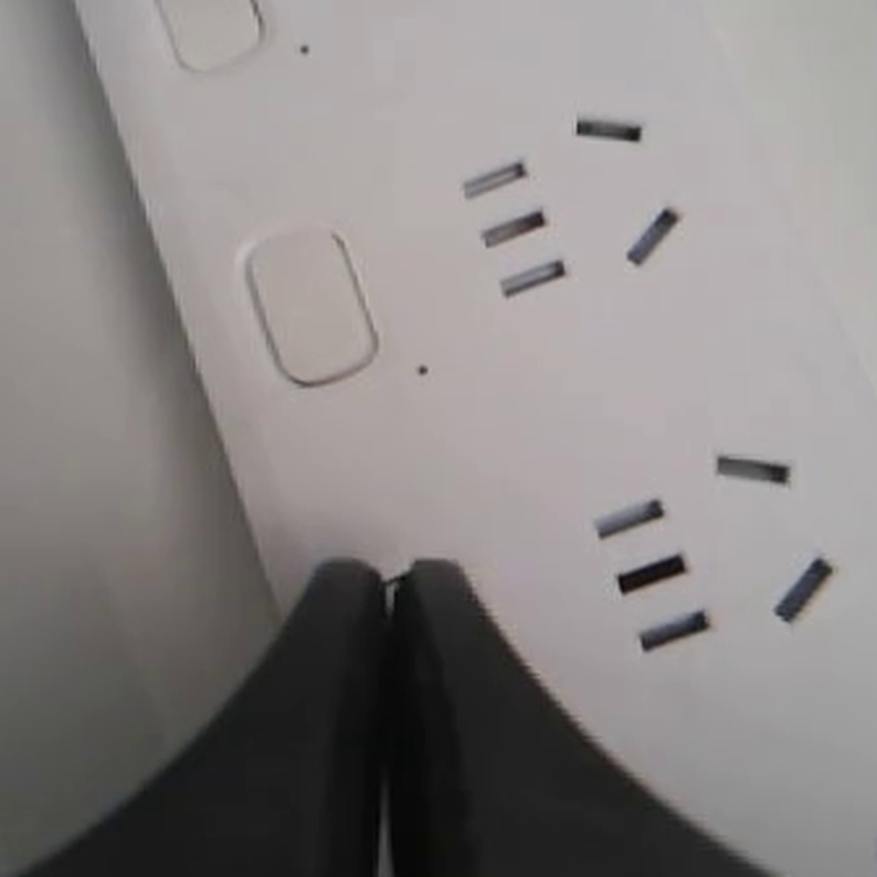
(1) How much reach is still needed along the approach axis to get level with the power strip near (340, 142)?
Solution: About 6.4 centimetres
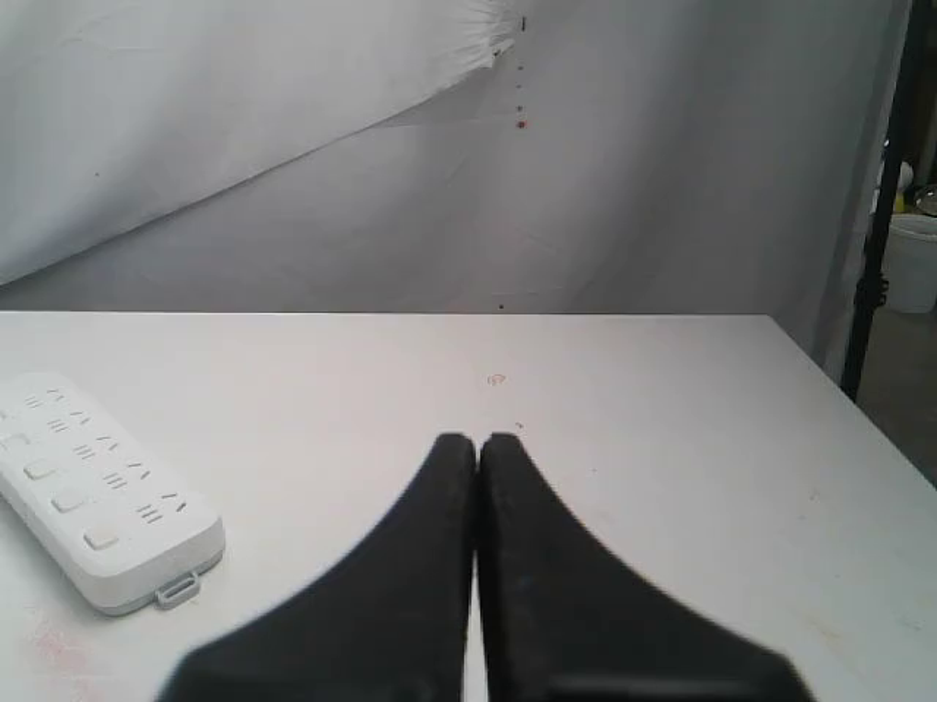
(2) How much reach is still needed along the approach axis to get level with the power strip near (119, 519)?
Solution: About 22.5 centimetres
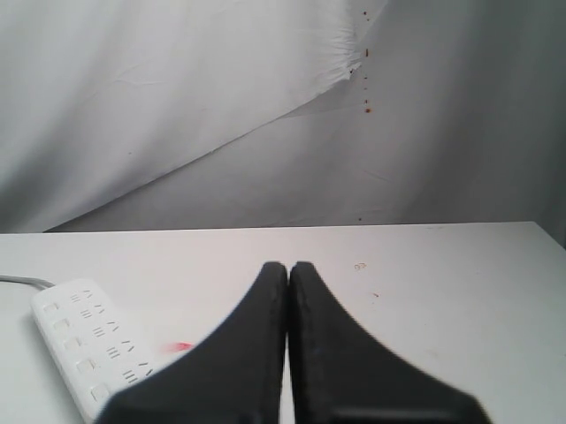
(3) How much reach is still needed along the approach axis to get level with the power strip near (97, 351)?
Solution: About 23.6 centimetres
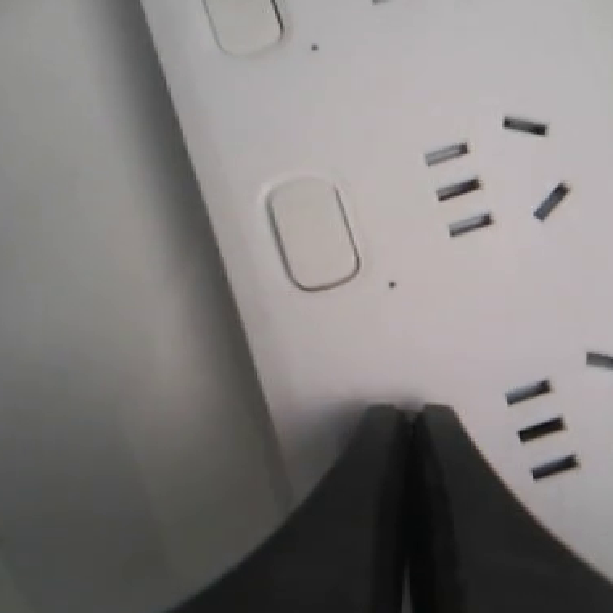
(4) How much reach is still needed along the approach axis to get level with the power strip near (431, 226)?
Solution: About 2.3 centimetres
